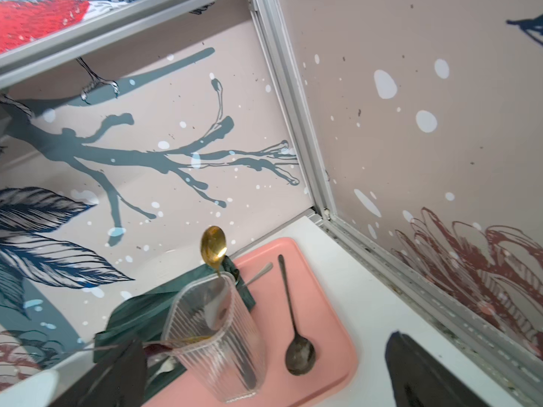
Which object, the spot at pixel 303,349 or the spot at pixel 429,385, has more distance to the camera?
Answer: The spot at pixel 303,349.
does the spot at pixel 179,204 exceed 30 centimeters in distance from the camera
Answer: Yes.
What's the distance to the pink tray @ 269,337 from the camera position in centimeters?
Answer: Approximately 34.7 centimeters.
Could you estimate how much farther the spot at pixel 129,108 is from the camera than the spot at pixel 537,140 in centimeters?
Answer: Approximately 24.5 centimeters.
